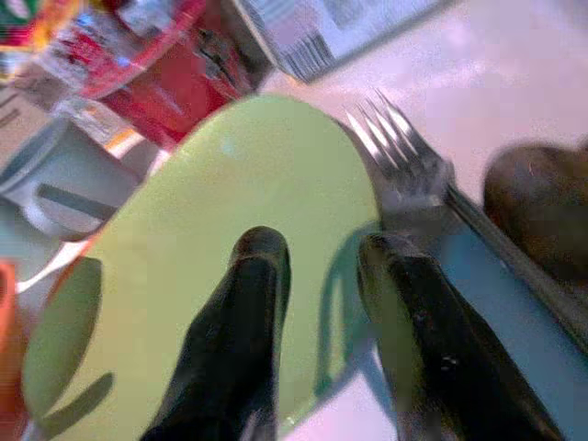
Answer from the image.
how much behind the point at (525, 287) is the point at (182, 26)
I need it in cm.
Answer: about 12.1 cm
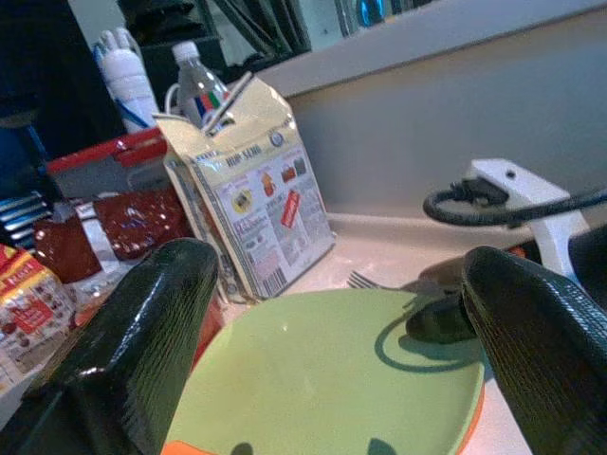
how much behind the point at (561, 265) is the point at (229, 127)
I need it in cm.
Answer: about 24.6 cm
